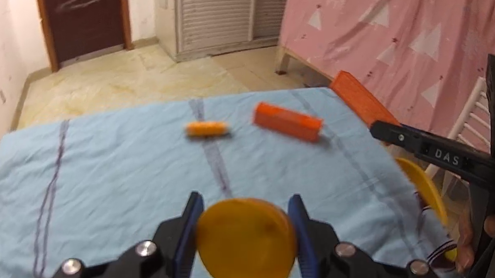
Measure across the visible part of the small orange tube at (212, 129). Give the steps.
Actual span ≈ 5.7 cm
Endpoints: (184, 129), (230, 129)
Apparent span = 230 - 184 = 46 px
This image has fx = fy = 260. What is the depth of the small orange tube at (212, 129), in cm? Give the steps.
Depth = focal length * actual span / apparent span = 260 * 5.7 / 46 = 32.2 cm
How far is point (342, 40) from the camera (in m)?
1.469
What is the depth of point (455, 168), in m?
0.135
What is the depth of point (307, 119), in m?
0.327
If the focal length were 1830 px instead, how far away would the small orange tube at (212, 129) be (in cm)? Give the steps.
Depth = focal length * actual span / apparent span = 1830 * 5.7 / 46 = 226.8 cm
